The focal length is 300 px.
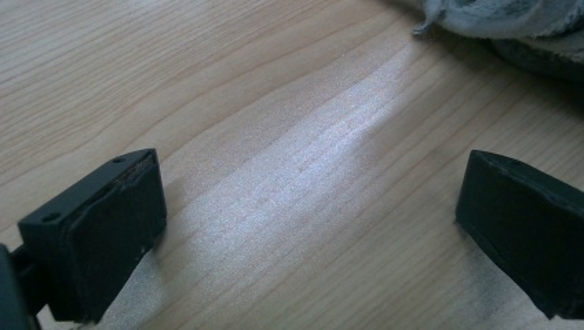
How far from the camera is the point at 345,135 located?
10.8 centimetres

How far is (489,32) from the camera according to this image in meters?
0.103

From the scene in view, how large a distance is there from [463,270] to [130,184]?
0.318 feet

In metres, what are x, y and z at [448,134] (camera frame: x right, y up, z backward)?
(0.057, 0.011, -0.109)

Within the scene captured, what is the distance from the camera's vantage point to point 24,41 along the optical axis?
0.122 m

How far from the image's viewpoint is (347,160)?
0.344 ft

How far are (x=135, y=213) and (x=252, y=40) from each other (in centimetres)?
8.6

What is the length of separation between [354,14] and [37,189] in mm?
139

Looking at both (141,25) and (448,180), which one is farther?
(141,25)

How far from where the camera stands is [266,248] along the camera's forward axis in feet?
0.305

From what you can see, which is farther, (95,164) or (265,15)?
(265,15)

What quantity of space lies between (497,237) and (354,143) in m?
0.051

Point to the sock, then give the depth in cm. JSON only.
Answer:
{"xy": [508, 26], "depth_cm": 9.5}

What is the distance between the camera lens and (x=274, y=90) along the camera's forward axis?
0.378 ft

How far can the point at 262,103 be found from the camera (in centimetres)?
11.3

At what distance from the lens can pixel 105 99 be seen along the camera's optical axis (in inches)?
4.42

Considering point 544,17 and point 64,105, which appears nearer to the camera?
point 544,17

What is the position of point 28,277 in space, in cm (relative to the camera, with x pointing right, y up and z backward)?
(-4.7, -2.0, -5.3)
